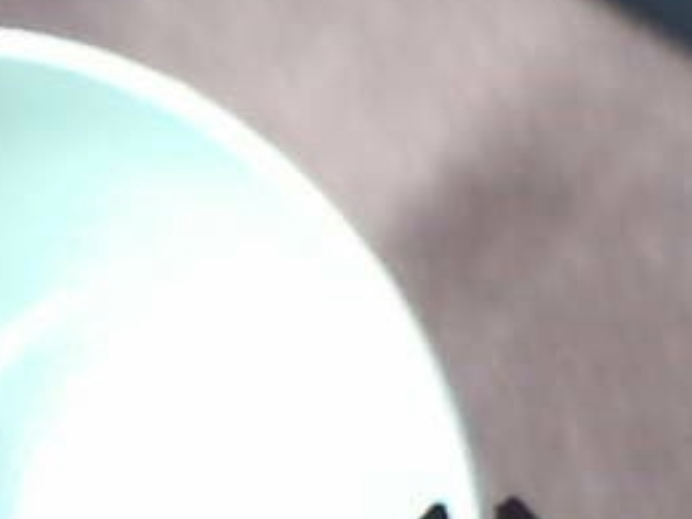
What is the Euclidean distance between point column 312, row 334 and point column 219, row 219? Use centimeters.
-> 2.0 centimeters
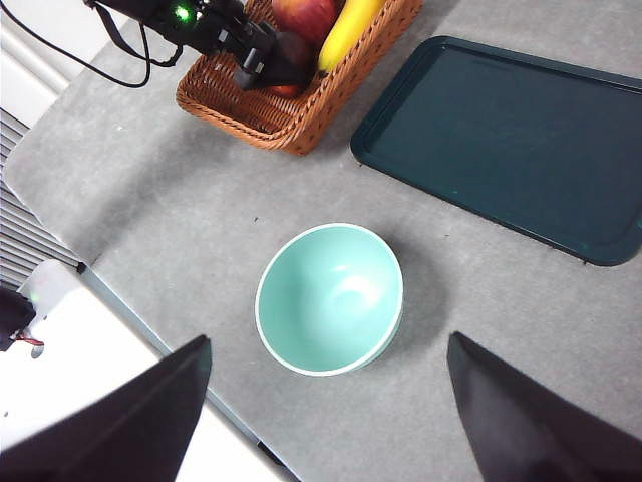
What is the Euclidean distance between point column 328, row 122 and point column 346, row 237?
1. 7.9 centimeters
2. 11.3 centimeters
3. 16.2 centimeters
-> 3. 16.2 centimeters
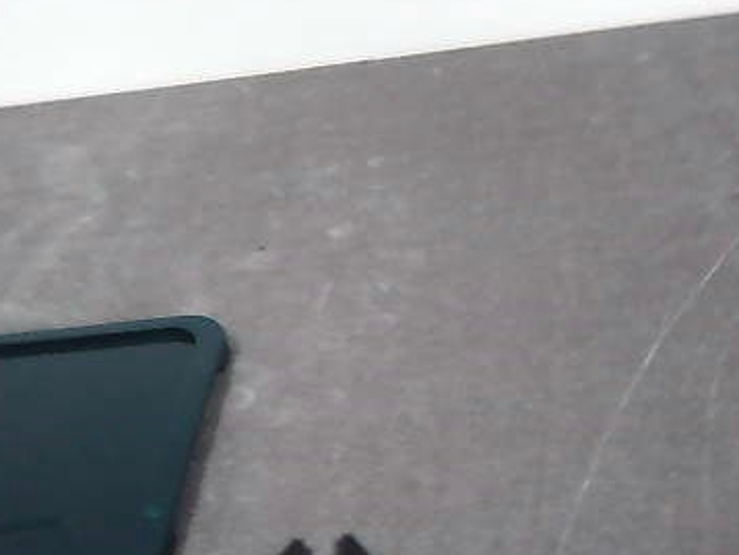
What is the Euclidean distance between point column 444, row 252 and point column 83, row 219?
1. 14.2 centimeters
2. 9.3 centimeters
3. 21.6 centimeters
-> 3. 21.6 centimeters
